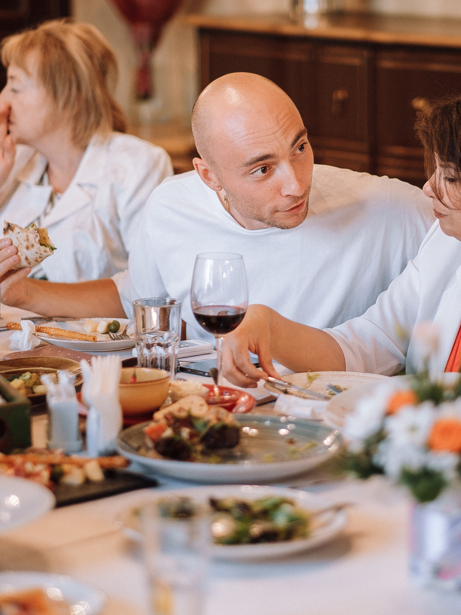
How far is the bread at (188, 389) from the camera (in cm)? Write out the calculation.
Edge pixels: (169, 395), (208, 389)
Real size ≈ 5.6 cm
Size in the image = √((208 - 169)² + (395 - 389)²) = 39 px
Focal length ≈ 2150 px
Depth = focal length · real size / size in the image = 2150 · 5.6 / 39 = 308.7 cm
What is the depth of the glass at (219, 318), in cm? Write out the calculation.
Edge pixels: (219, 252), (219, 374)
Real size ≈ 18.4 cm
Size in the image = 374 - 252 = 122 px
Depth = focal length · real size / size in the image = 2150 · 18.4 / 122 = 324.3 cm
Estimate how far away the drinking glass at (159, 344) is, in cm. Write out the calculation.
Edge pixels: (168, 298), (170, 380)
Real size ≈ 12.9 cm
Size in the image = √((170 - 168)² + (380 - 298)²) = 82 px
Depth = focal length · real size / size in the image = 2150 · 12.9 / 82 = 338.2 cm
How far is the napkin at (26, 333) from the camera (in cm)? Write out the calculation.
Edge pixels: (9, 339), (40, 339)
Real size ≈ 5.2 cm
Size in the image = 40 - 9 = 31 px
Depth = focal length · real size / size in the image = 2150 · 5.2 / 31 = 360.6 cm
